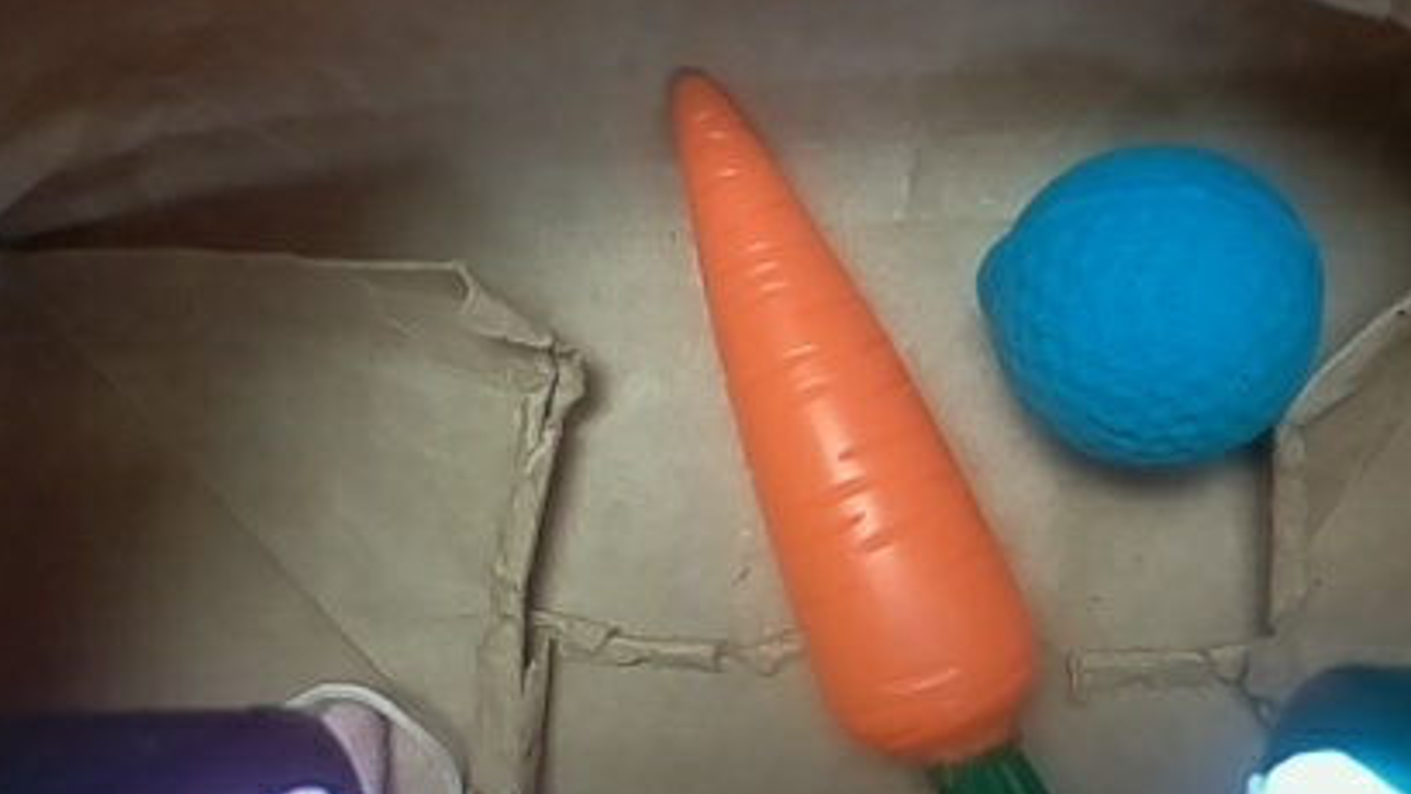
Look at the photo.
Prompt: Which direction, right or left in the image, do you nudge the blue ball to move it farther from the carrot?
[1] left [2] right
Response: [2]

Prompt: Measuring each object's horizontal distance from the right edge of the image, which is closer, the carrot or the blue ball?
[1] the carrot [2] the blue ball
Response: [2]

Prompt: Does a band rising from the image's bottom edge touch the carrot before it touches the blue ball?
[1] yes [2] no
Response: [1]

